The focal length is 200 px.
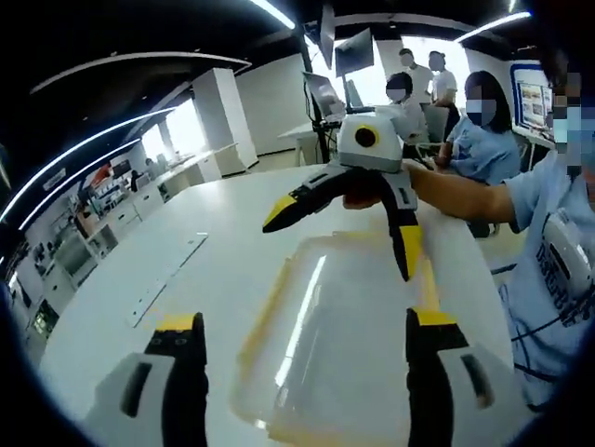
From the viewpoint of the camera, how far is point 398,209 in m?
0.168

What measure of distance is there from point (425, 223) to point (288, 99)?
16.091 ft

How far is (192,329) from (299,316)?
0.555 ft

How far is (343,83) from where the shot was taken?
127.9cm

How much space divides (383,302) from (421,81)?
4.661m

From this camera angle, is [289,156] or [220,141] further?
[289,156]

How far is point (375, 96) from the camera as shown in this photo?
3.626m

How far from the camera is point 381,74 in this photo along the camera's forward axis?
10.744ft

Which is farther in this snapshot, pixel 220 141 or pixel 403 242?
pixel 220 141

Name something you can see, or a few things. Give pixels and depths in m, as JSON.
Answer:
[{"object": "white table", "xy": [195, 279], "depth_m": 0.319}]

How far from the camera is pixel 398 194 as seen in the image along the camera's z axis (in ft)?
0.595

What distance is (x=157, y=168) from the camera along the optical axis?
3726 mm

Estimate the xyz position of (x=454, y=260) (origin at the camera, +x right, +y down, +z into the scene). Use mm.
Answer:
(228, 56, 226)

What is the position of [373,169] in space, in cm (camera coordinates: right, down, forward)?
(8.2, -6.3, 21.2)

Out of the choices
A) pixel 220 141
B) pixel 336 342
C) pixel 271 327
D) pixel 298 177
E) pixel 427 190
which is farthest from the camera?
pixel 220 141

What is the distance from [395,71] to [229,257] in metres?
5.060

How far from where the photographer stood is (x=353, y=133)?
193mm

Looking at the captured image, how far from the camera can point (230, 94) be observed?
3.508m
